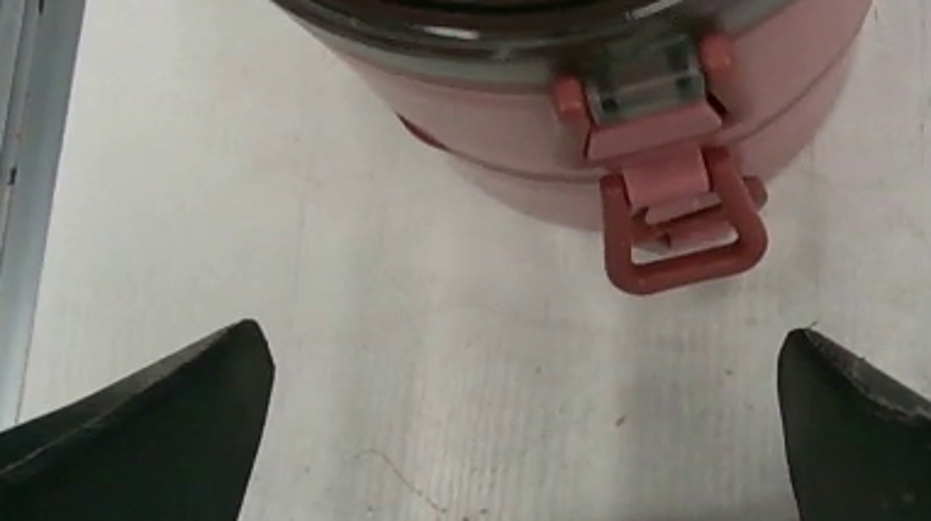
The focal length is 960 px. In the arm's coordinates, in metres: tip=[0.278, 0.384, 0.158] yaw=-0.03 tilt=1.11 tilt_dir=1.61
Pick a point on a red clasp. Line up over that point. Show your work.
Red clasp: at (683, 222)
Where the gripper would land: (606, 403)
Offset right in the image ~ 0.024 m
Offset up in the image ~ 0.041 m
Image right, in the arm's axes = (cos(yaw), sin(yaw)) = (cos(-0.03), sin(-0.03)) = (1.000, -0.030)
Image up, in the arm's axes = (-sin(yaw), cos(yaw)) = (0.030, 1.000)
Move = offset right * image right + offset up * image up = 0.024 * (1.000, -0.030) + 0.041 * (0.030, 1.000) = (0.025, 0.040) m
Target = tip + move = (0.278, 0.384) + (0.025, 0.040) = (0.303, 0.424) m
Length of the move = sqrt(0.025**2 + 0.040**2) = 0.047 m
Lined up before the move (within 0.02 m)? 0.047 >= 0.02, so no
